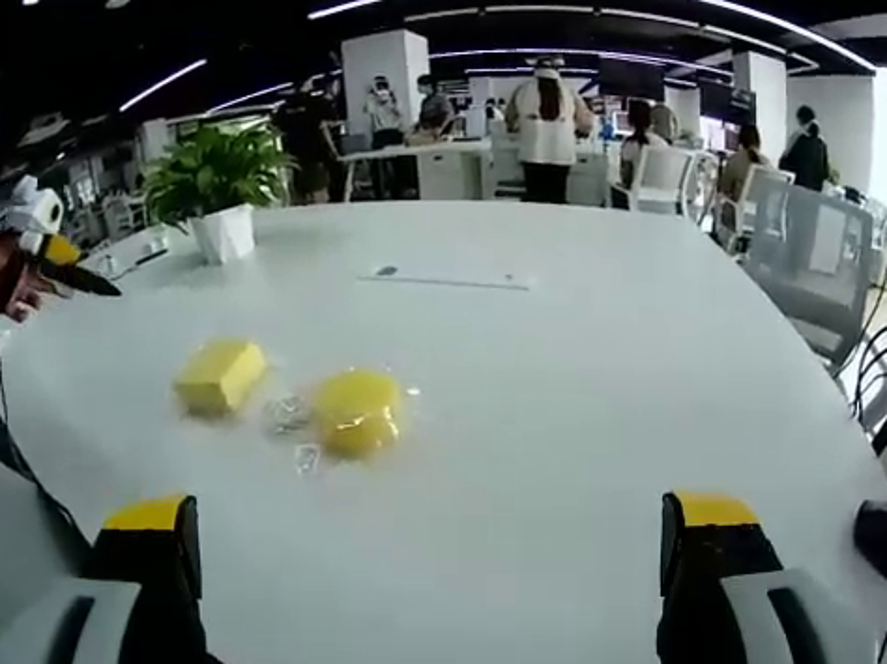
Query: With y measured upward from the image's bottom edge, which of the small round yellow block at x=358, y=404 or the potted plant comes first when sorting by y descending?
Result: The potted plant
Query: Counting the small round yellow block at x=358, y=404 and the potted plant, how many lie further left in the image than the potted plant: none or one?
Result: None
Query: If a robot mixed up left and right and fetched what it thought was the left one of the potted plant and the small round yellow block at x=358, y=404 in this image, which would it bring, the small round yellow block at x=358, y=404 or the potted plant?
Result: The small round yellow block
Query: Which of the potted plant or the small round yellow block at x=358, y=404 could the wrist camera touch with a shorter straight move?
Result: The small round yellow block
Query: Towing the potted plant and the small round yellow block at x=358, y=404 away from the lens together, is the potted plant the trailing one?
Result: No
